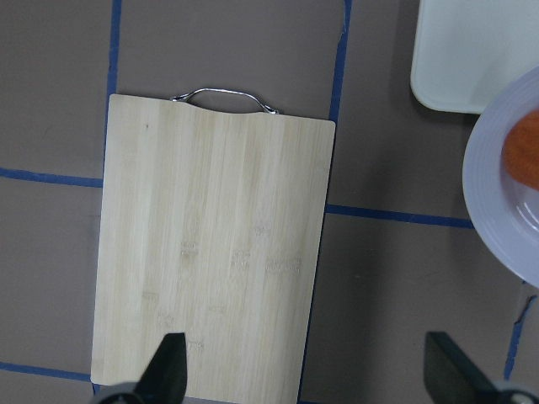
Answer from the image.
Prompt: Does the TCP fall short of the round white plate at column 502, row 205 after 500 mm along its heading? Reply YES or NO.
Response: NO

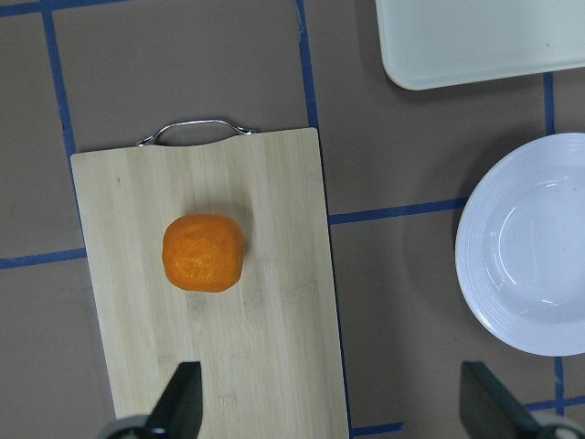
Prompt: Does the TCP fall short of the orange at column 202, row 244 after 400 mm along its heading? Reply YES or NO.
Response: NO

